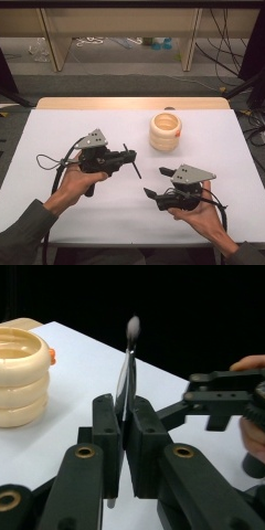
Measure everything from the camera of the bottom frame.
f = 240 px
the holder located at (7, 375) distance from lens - 24 centimeters.
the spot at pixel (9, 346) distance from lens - 30 centimeters.
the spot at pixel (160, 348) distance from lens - 103 centimeters.
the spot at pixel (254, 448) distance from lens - 23 centimeters.
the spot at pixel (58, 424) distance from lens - 32 centimeters.
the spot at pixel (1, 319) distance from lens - 136 centimeters.
